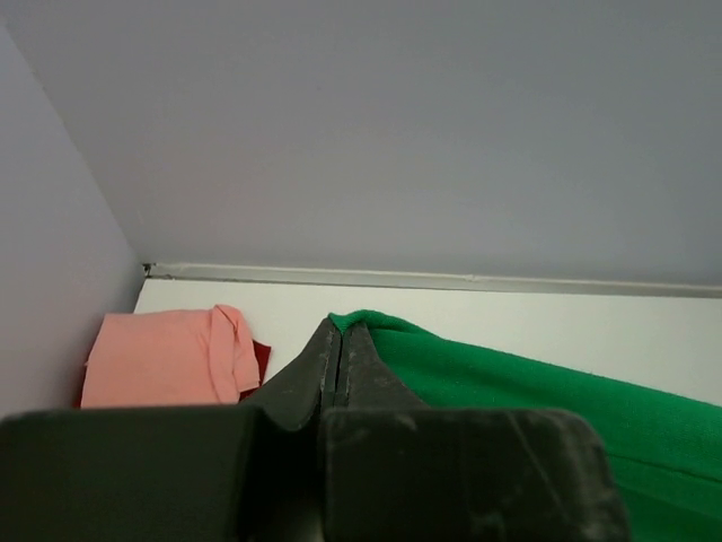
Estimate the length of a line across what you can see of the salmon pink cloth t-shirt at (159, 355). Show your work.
Actual size ≈ 22.7 cm
Edge pixels: (89, 358), (254, 353)
Size in pixels = √((254 - 89)² + (358 - 353)²) = 165 px
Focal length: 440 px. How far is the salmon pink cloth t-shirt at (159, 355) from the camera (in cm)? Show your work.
Depth = focal length × actual size / size in pixels = 440 × 22.7 / 165 = 60.5 cm
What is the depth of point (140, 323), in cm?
67.2
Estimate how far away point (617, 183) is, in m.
0.657
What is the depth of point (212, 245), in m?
0.781
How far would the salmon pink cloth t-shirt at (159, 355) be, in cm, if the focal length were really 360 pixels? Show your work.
Depth = focal length × actual size / size in pixels = 360 × 22.7 / 165 = 49.5 cm
